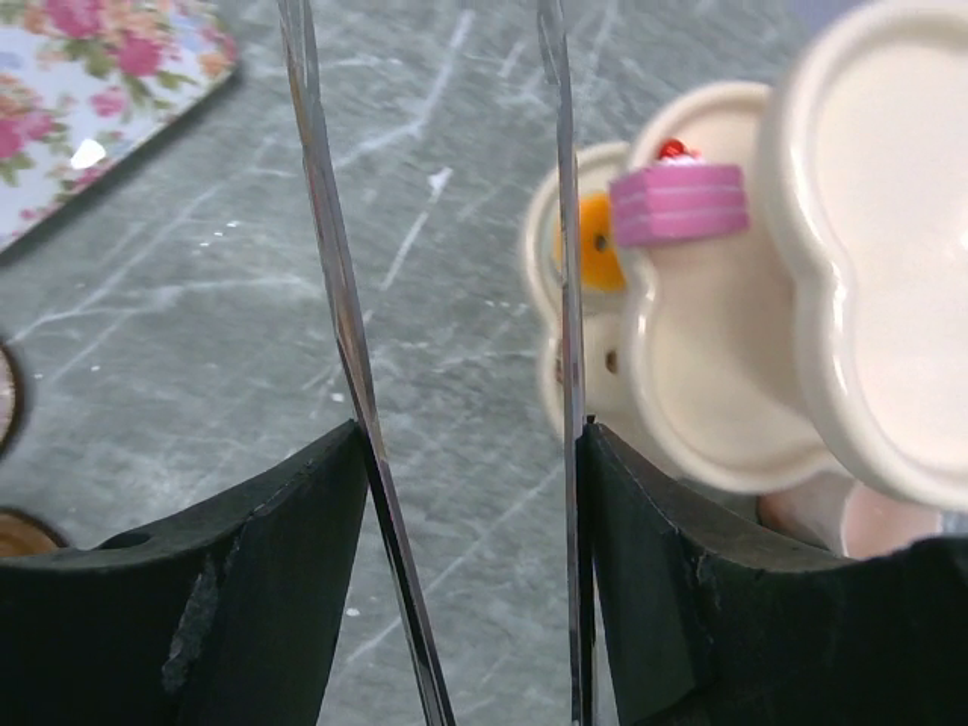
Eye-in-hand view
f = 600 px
Prompt: How big is the gap between the gripper tips and the floral tray at pixel 99,74?
Response: About 36.1 centimeters

